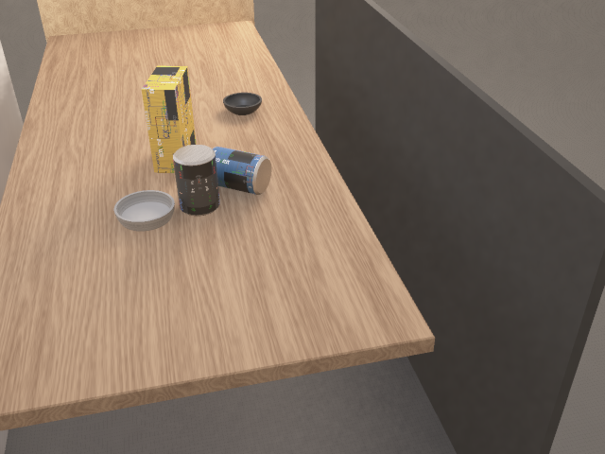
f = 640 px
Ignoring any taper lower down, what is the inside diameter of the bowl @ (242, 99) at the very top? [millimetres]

roughly 82mm

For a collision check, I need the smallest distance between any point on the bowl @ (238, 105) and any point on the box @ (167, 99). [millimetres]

roughly 153mm

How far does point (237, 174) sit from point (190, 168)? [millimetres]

roughly 109mm

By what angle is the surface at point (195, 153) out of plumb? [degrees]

roughly 90 deg

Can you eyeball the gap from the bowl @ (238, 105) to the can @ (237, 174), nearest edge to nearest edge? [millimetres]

roughly 258mm

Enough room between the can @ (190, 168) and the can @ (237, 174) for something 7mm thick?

yes

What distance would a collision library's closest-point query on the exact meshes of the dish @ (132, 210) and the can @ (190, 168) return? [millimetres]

roughly 8mm

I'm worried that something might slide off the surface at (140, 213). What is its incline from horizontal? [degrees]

roughly 0 deg

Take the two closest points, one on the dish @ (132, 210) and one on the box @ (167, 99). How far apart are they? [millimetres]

roughly 107mm

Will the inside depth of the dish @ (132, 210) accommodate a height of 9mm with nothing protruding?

yes

